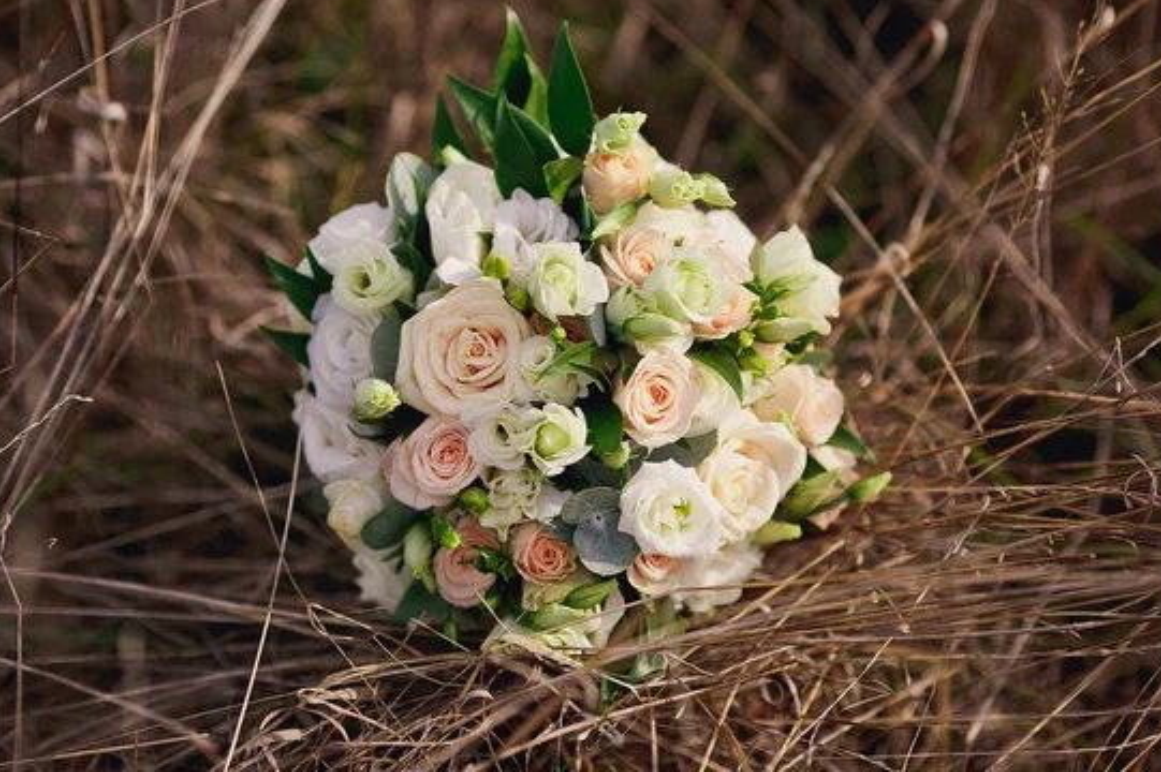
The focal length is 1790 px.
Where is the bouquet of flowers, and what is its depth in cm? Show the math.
Pixel: (563, 374)
Endpoints: (387, 202), (760, 562)
Size in pixels = √((760 − 387)² + (562 − 202)²) = 518 px
True size ≈ 24.2 cm
Distance = focal length × true size / size in pixels = 1790 × 24.2 / 518 = 83.6 cm
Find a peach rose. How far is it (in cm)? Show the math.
Pixel: (659, 397)
Endpoints: (644, 447), (674, 352)
Size in pixels = √((674 − 644)² + (447 − 352)²) = 100 px
True size ≈ 4.5 cm
Distance = focal length × true size / size in pixels = 1790 × 4.5 / 100 = 80.5 cm
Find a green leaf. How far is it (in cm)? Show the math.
Pixel: (569, 97)
Endpoints: (561, 26), (576, 155)
Size in pixels = √((576 − 561)² + (155 − 26)²) = 130 px
True size ≈ 6.3 cm
Distance = focal length × true size / size in pixels = 1790 × 6.3 / 130 = 86.7 cm
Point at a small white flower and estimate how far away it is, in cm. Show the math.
Pixel: (460, 217)
Endpoints: (451, 281), (471, 161)
Size in pixels = √((471 − 451)² + (281 − 161)²) = 122 px
True size ≈ 5.7 cm
Distance = focal length × true size / size in pixels = 1790 × 5.7 / 122 = 83.6 cm
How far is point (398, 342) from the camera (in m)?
0.83
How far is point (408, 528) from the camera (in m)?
0.86
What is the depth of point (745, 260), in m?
0.86
